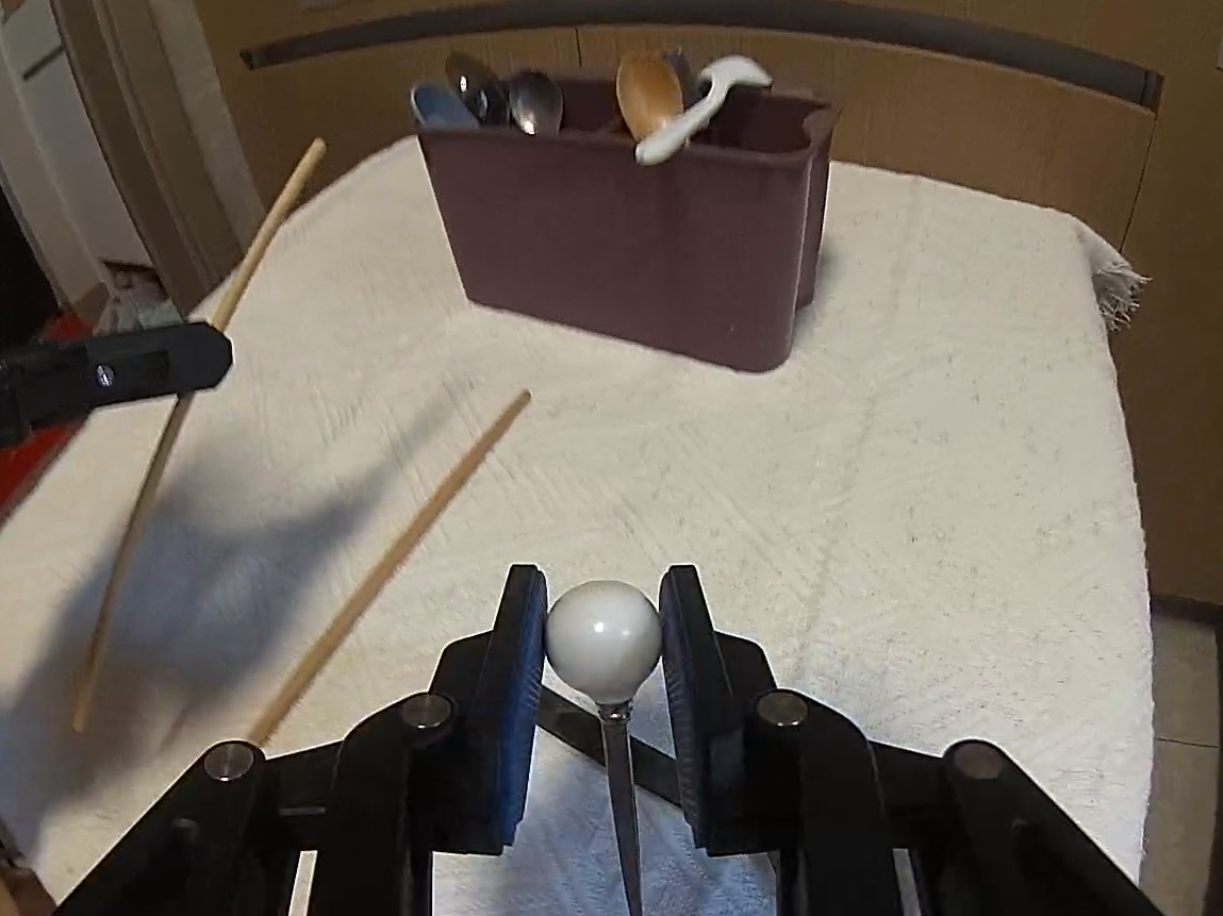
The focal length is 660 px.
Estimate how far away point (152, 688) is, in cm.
20.1
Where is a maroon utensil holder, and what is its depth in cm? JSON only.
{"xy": [697, 251], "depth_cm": 25.5}
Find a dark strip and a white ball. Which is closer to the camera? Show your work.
Dark strip: at (1070, 64), depth ≈ 31.1 cm
White ball: at (602, 626), depth ≈ 10.9 cm
Comparison: 10.9 < 31.1
Closer: white ball
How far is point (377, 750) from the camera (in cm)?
6.6
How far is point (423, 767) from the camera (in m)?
0.07
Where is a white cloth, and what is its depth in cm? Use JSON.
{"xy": [910, 506], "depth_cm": 22.6}
